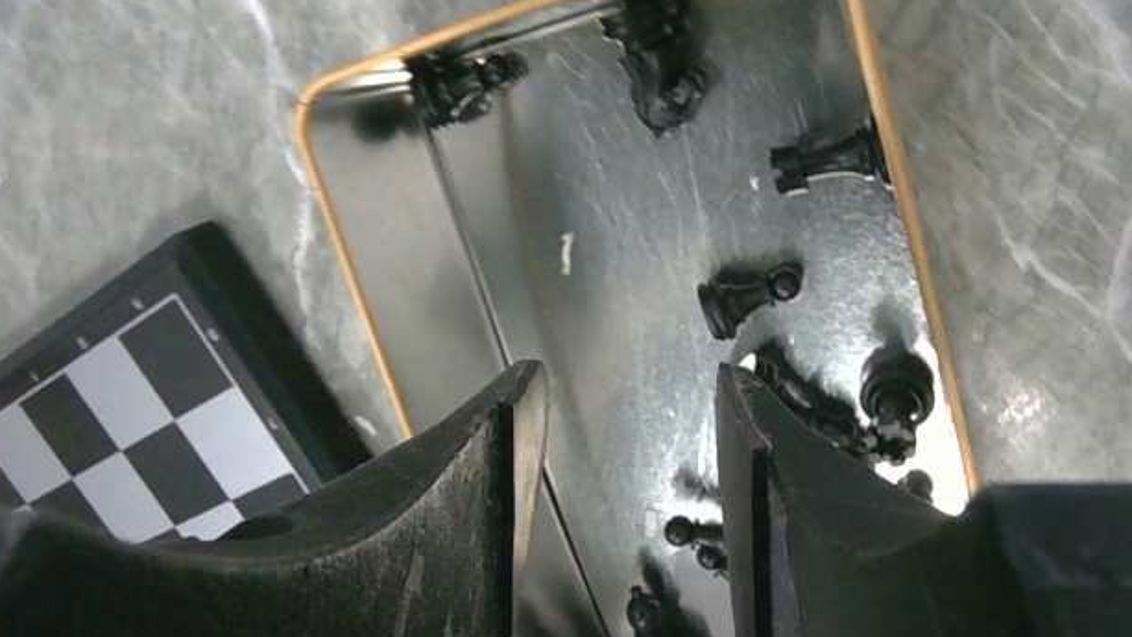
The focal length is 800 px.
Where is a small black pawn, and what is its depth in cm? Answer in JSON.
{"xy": [735, 290], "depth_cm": 19.4}
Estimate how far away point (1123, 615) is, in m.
0.03
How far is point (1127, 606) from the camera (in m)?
0.03
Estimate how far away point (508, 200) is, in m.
0.21
